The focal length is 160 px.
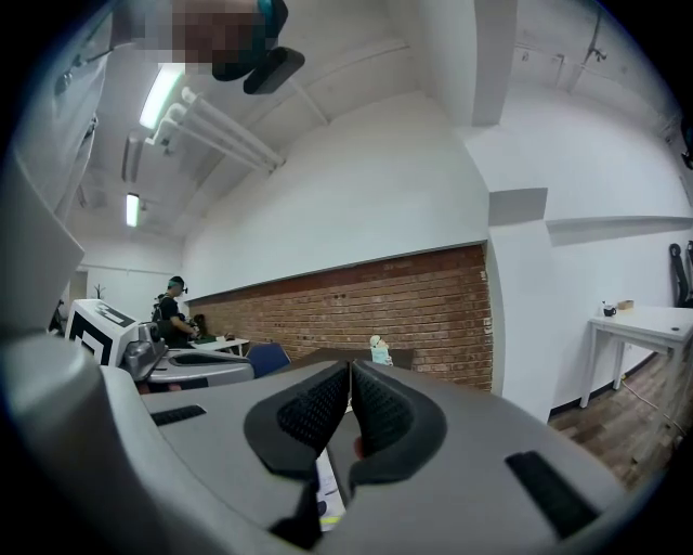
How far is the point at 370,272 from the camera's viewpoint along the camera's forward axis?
1.406 metres

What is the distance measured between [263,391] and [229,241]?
2983 millimetres

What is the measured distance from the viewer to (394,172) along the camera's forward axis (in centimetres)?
121.9

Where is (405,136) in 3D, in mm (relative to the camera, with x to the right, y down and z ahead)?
(532, -1337, 1188)

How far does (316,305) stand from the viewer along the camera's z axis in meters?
1.616

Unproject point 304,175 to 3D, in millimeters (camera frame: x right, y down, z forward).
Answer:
(-499, -1195, 1654)

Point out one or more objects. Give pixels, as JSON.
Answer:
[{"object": "white table", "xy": [645, 324]}, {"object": "book", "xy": [324, 491]}]

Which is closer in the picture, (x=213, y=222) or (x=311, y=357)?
(x=311, y=357)

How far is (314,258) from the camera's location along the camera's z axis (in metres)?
1.489

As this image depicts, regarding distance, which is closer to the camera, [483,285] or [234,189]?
[483,285]

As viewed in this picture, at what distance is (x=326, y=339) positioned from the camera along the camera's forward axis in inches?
60.49

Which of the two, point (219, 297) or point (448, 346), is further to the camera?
point (219, 297)

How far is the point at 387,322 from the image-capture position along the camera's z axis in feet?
4.301

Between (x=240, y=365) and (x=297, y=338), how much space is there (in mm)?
1726

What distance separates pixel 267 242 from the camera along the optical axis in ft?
5.924

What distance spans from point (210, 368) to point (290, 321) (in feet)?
5.783

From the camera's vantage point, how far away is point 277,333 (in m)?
1.828

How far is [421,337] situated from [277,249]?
5.453 ft
